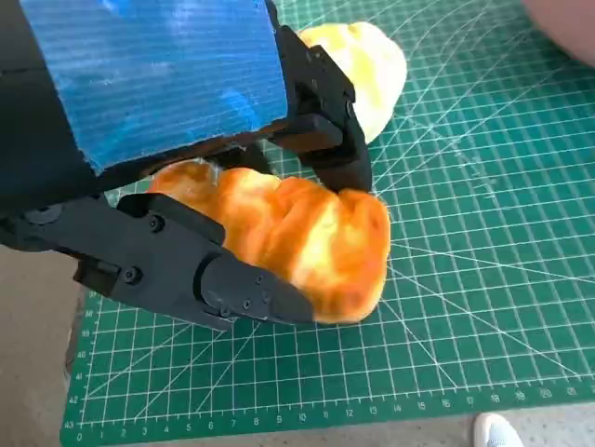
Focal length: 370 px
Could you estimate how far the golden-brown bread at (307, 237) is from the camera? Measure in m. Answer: The golden-brown bread at (307, 237) sits about 0.131 m away.
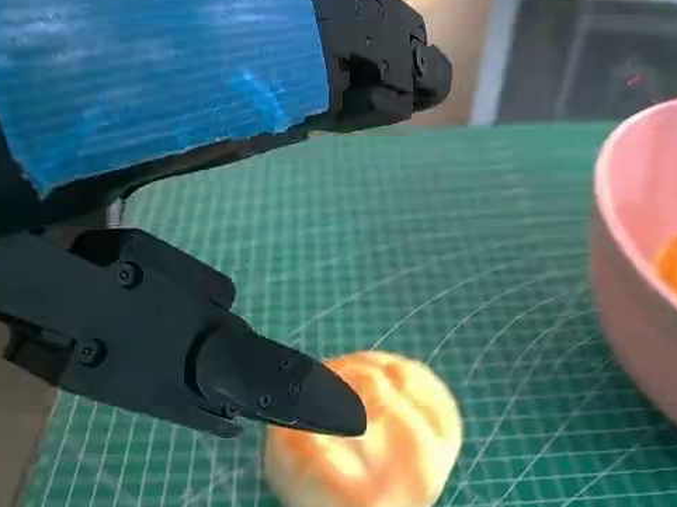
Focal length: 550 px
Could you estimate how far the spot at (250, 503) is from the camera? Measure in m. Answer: The spot at (250, 503) sits about 0.222 m away.
